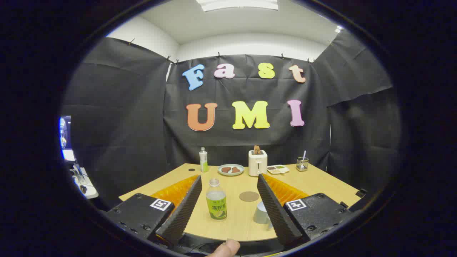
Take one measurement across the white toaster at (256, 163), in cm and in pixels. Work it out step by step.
Real size ≈ 12.3 cm
Edge pixels: (248, 163), (267, 163)
Size in pixels = 267 - 248 = 19 px
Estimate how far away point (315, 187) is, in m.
0.413
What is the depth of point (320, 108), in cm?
96.9
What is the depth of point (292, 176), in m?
0.627
